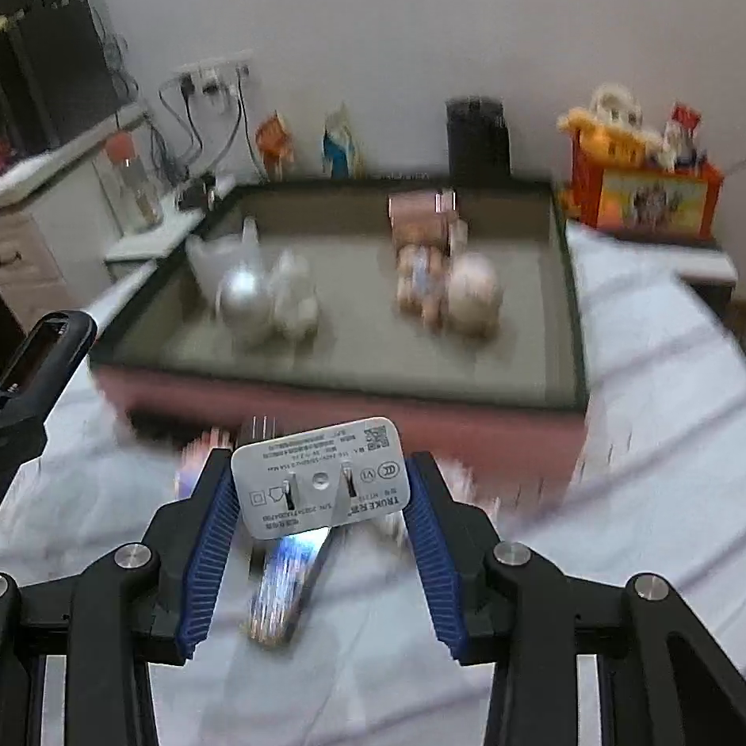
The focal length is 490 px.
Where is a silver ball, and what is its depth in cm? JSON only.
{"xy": [246, 301], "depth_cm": 30.9}
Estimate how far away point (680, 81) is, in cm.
77.5
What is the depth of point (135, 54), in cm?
112.4
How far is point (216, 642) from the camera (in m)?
0.186
